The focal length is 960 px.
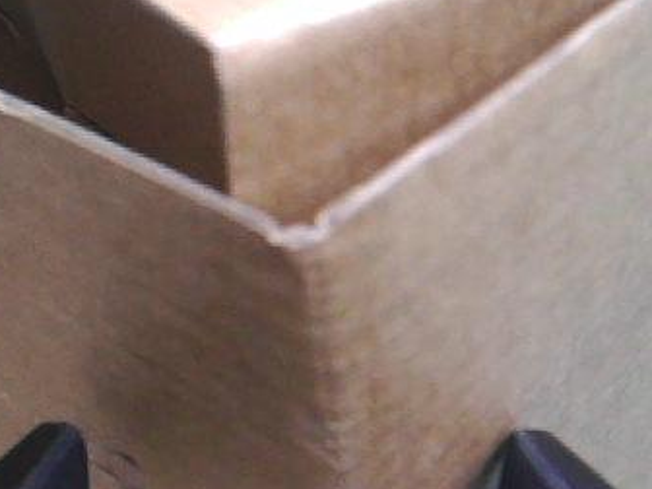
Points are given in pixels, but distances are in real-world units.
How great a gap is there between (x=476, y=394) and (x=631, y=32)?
0.141 feet

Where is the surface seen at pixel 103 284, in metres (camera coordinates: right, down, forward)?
(-0.024, 0.004, 0.104)

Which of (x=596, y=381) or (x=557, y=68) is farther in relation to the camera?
(x=596, y=381)

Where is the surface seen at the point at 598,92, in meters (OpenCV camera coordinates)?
(0.029, -0.016, 0.103)

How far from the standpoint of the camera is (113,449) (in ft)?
0.43

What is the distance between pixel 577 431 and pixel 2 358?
0.291 ft

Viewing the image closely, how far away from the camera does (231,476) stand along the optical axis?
110mm

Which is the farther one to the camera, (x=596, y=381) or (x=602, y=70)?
(x=596, y=381)

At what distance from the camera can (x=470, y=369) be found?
107 millimetres

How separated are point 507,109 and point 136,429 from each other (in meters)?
0.06

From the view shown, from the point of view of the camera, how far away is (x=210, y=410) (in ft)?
0.34

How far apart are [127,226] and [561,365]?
66mm

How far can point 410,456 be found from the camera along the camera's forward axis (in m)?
0.10

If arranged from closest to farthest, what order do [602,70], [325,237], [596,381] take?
[325,237] → [602,70] → [596,381]

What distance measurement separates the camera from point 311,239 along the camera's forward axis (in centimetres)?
7.6

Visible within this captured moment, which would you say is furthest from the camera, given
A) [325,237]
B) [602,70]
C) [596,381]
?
[596,381]

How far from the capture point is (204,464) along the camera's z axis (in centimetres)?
11.4

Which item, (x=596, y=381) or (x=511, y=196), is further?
(x=596, y=381)

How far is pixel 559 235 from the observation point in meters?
0.11

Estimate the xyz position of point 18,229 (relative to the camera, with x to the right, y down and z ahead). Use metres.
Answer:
(-0.036, -0.002, 0.112)

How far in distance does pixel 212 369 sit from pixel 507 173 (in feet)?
0.12

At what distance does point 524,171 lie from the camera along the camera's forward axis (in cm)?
9.7
